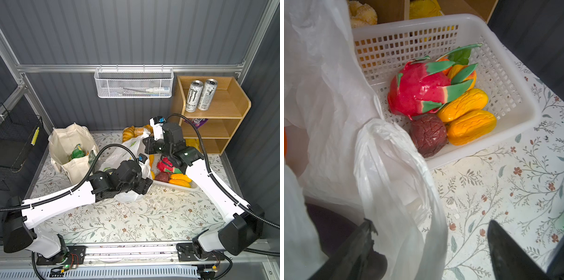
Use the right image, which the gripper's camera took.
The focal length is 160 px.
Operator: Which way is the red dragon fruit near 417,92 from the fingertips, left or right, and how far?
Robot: 0.6 inches left
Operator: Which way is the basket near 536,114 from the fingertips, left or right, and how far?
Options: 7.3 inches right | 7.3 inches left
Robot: 7.3 inches right
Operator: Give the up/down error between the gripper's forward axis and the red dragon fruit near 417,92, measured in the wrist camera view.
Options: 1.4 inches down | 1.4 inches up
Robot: 1.4 inches up
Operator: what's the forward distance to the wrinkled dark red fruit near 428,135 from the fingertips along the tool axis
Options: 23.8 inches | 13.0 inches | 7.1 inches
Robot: 7.1 inches
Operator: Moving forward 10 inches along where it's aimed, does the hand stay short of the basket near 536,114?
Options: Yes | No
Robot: No
